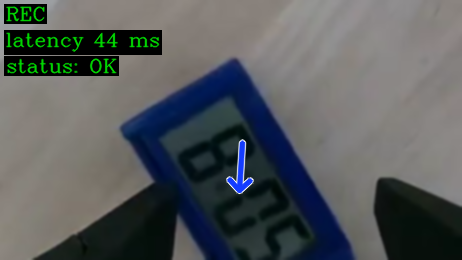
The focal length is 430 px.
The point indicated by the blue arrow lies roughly 0.9 centimeters from the fingertips.
